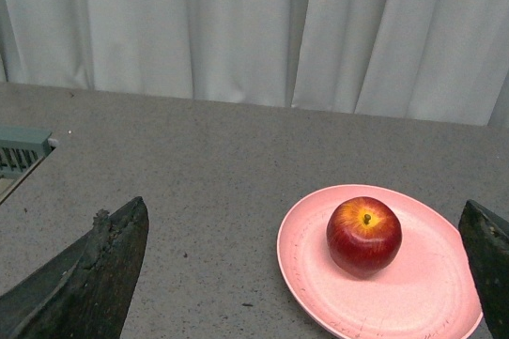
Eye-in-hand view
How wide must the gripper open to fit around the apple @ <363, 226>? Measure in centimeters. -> Approximately 7.8 cm.
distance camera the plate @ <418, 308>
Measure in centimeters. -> Approximately 38.9 cm.
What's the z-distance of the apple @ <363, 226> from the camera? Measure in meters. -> Approximately 0.391 m.
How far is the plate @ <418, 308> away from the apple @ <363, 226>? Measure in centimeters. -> Approximately 10.3 cm.
